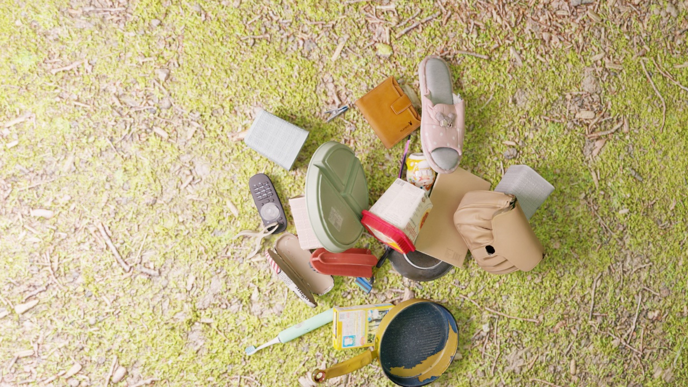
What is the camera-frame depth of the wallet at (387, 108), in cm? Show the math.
Edge pixels: (372, 89), (407, 136)
Actual size parallel to the image plane ≈ 13.0 cm
Size in the image = √((407 - 372)² + (136 - 89)²) = 59 px
Focal length ≈ 490 px
Distance = focal length × actual size / size in the image = 490 × 13.0 / 59 = 108.0 cm
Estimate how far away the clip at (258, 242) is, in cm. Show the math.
Edge pixels: (232, 239), (278, 224)
Actual size parallel to the image plane ≈ 10.4 cm
Size in the image = √((278 - 232)² + (239 - 224)²) = 48 px
Distance = focal length × actual size / size in the image = 490 × 10.4 / 48 = 106.2 cm
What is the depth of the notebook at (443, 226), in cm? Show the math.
Edge pixels: (468, 171), (437, 259)
Actual size parallel to the image plane ≈ 20.9 cm
Size in the image = √((468 - 437)² + (259 - 171)²) = 93 px
Distance = focal length × actual size / size in the image = 490 × 20.9 / 93 = 110.1 cm
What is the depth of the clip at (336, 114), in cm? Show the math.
Edge pixels: (323, 114), (348, 106)
Actual size parallel to the image plane ≈ 5.7 cm
Size in the image = √((348 - 323)² + (114 - 106)²) = 26 px
Distance = focal length × actual size / size in the image = 490 × 5.7 / 26 = 107.4 cm
